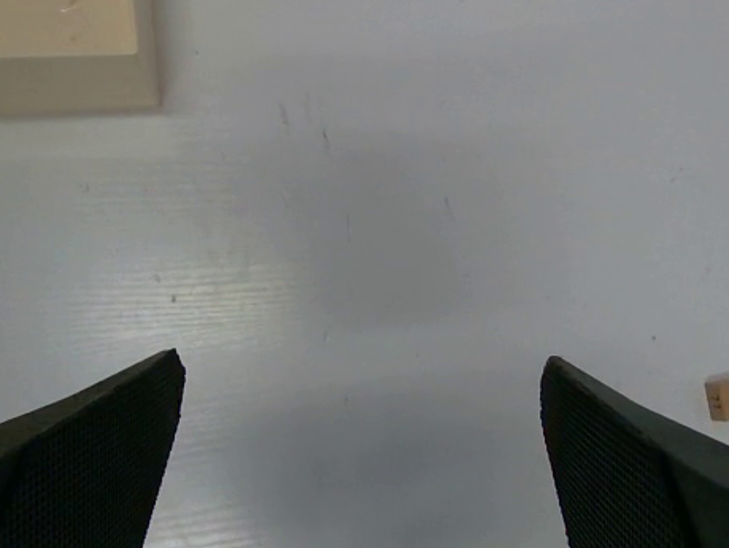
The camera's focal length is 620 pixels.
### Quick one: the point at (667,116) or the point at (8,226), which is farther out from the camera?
I think the point at (667,116).

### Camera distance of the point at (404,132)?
Around 394 mm.

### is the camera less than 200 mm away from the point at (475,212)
No.

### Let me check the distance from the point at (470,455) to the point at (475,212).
Straight line: 151 mm.

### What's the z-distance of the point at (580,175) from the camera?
The camera is 408 mm from the point at (580,175).

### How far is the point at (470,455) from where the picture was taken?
Maybe 374 mm.

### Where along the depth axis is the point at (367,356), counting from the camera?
Depth: 373 mm.

